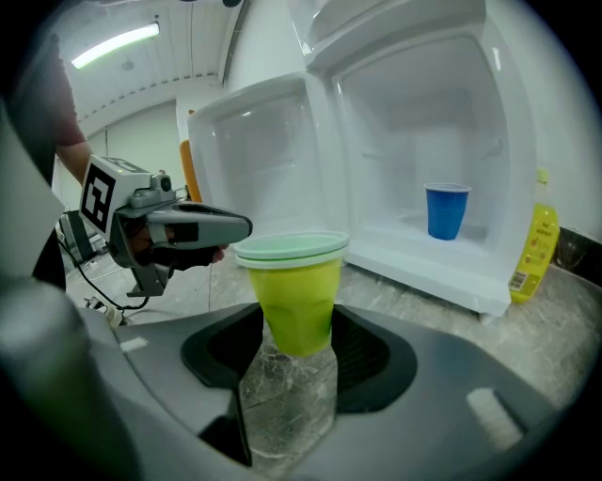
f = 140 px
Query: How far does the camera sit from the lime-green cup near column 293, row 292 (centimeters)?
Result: 6.9 cm
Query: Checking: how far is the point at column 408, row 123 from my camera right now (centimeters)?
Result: 22.6 cm
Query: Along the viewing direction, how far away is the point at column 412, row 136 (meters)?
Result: 0.234 m
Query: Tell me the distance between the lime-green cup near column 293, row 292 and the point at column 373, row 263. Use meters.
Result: 0.195 m
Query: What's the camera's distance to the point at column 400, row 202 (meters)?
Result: 0.306 m
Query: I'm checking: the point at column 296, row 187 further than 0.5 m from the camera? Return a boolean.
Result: false
